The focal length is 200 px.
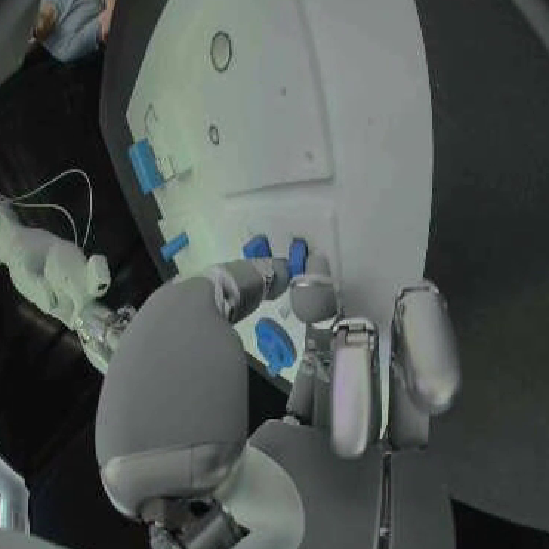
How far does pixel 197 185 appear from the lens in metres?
0.195

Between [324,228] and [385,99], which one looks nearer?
[385,99]

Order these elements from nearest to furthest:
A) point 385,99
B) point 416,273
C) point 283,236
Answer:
point 385,99
point 416,273
point 283,236

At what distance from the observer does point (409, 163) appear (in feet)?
0.250

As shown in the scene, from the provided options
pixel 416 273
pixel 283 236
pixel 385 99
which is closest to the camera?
pixel 385 99

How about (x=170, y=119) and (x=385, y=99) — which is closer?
(x=385, y=99)

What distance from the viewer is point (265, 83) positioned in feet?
0.311

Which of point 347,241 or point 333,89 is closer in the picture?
point 333,89

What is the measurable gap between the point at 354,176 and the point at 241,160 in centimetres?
7.7

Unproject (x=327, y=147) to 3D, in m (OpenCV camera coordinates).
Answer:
(0.027, -0.053, 0.095)

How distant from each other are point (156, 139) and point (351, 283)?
0.225 metres

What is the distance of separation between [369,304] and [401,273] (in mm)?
31

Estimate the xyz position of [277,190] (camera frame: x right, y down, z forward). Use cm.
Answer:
(0.2, -4.6, 13.5)

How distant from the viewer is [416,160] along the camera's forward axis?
7.3 centimetres

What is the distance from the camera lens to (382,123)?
76 millimetres

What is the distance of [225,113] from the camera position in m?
0.122

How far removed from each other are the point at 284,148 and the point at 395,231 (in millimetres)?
70

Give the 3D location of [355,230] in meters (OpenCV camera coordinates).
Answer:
(0.046, -0.021, 0.110)

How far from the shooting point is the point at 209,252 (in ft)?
0.790

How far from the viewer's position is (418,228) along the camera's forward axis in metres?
0.085

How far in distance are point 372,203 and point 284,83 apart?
68mm

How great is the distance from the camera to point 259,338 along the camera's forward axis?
23.6cm
